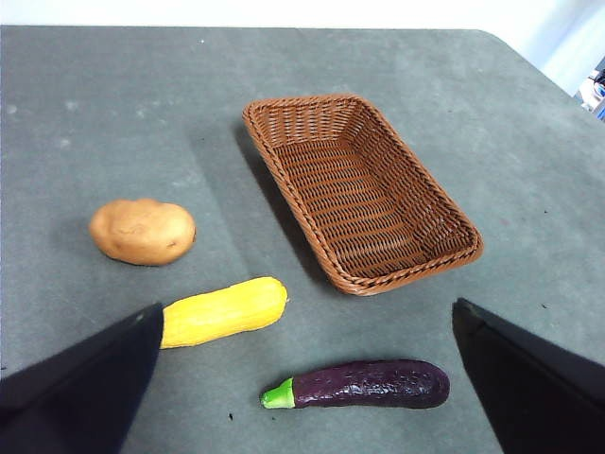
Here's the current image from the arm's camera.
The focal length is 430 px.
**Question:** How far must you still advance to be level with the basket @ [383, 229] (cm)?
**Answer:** 38.0 centimetres

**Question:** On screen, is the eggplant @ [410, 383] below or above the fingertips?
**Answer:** below

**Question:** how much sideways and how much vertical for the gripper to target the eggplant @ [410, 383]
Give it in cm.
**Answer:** 8.8 centimetres to the right, 18.7 centimetres down

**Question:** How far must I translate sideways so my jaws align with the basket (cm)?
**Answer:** 9.1 centimetres to the right

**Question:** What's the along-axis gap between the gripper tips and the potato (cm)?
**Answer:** 24.7 centimetres

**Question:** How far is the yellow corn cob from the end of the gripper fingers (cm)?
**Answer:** 25.5 centimetres

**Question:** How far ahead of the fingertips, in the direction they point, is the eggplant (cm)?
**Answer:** 18.9 centimetres

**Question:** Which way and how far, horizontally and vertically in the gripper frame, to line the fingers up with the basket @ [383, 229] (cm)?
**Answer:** 9.1 centimetres to the right, 11.5 centimetres down

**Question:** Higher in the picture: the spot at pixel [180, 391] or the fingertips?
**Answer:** the fingertips

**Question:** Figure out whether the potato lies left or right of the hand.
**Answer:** left

